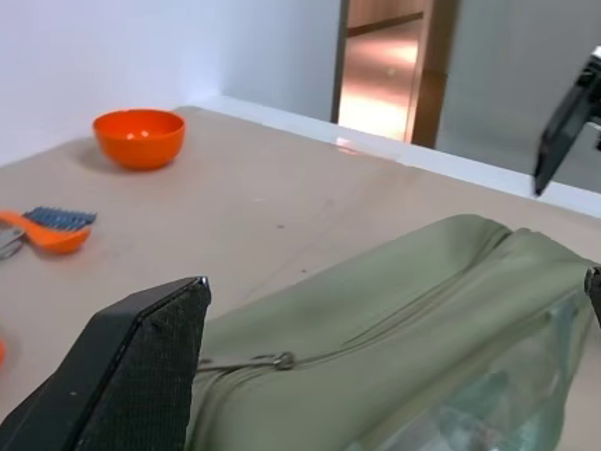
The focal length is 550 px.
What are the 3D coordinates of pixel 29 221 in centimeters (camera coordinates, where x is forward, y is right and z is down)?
(54.8, -25.8, -0.3)

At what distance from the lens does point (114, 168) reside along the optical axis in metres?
0.69

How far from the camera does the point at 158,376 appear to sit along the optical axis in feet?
0.26

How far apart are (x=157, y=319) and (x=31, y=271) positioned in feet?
1.50

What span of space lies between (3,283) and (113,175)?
0.738ft

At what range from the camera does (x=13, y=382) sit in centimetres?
37.7

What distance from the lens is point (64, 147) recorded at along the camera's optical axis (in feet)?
2.40

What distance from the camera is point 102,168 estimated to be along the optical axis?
68.6cm

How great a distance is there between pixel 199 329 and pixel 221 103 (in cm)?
86.1

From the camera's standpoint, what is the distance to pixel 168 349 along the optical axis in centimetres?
8.5

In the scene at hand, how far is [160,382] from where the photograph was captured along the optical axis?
0.264ft

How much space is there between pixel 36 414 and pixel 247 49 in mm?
1002

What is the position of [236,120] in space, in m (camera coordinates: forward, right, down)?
(0.870, -0.096, -0.162)

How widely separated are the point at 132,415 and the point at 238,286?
0.41 meters

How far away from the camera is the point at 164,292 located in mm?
92

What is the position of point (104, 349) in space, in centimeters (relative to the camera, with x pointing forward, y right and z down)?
(7.3, -2.5, 1.6)

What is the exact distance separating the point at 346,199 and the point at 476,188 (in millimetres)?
190

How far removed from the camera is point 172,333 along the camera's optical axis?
0.09 meters
